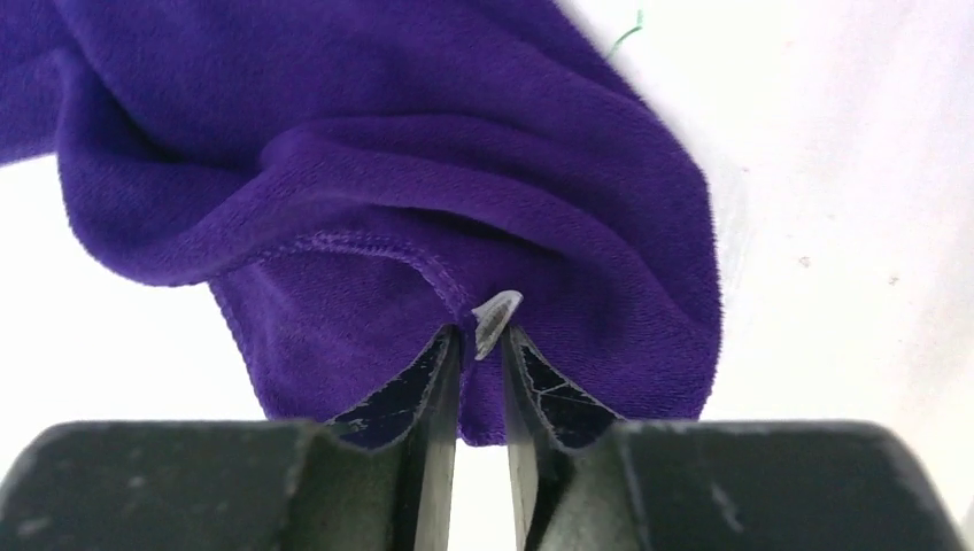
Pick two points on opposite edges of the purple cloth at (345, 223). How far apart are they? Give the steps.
True size ≈ 16.4 cm
Edges: (70, 223), (711, 223)
Apparent size = 711 - 70 = 641 px
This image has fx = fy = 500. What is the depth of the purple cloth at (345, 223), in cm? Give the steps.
Distance from the camera = focal length · true size / apparent size = 500 · 16.4 / 641 = 12.8 cm
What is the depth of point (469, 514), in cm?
18.8
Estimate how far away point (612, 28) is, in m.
0.133
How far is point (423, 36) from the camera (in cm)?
12.6
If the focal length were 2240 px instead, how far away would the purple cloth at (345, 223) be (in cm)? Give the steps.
Distance from the camera = focal length · true size / apparent size = 2240 · 16.4 / 641 = 57.3 cm
